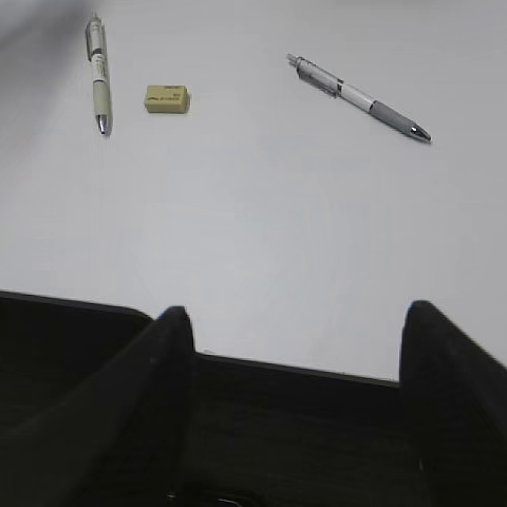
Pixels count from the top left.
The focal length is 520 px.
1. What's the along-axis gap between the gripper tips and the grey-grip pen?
32.6 centimetres
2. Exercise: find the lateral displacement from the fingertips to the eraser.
Left by 10.3 centimetres
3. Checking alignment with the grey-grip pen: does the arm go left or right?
Right
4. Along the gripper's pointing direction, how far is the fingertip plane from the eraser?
33.9 centimetres
